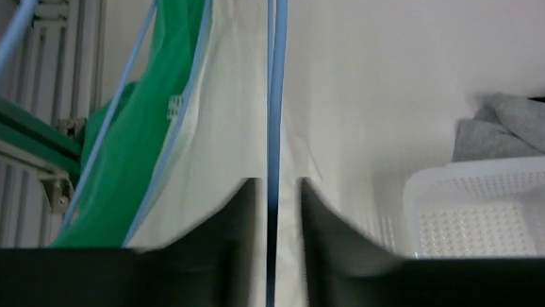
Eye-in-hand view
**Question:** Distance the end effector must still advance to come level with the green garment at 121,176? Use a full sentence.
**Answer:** Looking down the gripper's axis, the fingertips are behind the green garment at 121,176 by 37 millimetres.

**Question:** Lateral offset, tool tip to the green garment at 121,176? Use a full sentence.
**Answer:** Centering the tool tip on the green garment at 121,176 calls for a sideways translation of 88 millimetres left.

